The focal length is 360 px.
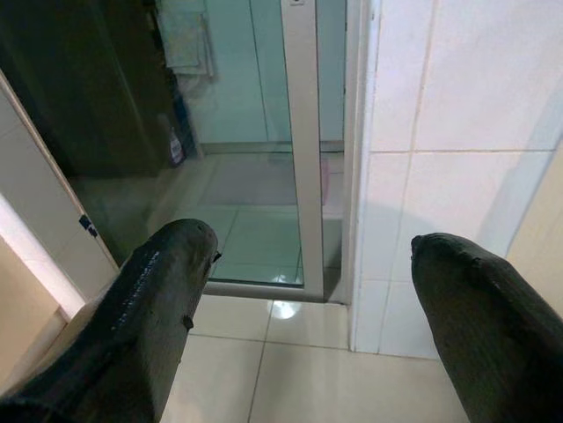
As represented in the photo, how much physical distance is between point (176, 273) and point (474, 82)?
0.455 metres

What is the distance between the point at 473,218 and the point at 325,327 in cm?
45.9

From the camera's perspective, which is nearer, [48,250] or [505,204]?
[505,204]

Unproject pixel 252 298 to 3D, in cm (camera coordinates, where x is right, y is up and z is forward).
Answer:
(-7.8, -24.5, 96.2)

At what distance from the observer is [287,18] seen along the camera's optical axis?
53.2 centimetres

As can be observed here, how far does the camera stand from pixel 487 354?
2.70 inches

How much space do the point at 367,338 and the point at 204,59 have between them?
0.704 meters

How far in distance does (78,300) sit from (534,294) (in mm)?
1069

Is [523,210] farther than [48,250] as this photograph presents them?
No

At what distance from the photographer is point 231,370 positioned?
0.849 metres

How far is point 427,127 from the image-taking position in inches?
18.31

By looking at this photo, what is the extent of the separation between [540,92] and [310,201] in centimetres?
46.0

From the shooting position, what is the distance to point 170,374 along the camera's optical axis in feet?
0.239

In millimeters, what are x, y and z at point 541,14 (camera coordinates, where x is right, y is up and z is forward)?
(267, 198, 367)

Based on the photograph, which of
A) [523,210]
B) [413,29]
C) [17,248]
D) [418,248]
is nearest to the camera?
[418,248]

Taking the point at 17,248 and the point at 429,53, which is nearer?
the point at 429,53

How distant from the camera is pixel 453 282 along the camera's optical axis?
7.9 cm

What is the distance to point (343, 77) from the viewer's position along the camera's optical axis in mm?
584

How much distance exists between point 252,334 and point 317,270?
228mm

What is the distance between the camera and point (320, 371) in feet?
2.661

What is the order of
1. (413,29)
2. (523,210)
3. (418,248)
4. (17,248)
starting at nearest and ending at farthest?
(418,248)
(413,29)
(523,210)
(17,248)

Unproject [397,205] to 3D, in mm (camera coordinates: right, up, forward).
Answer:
(181, 3, 558)

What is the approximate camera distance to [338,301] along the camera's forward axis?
92.2 cm
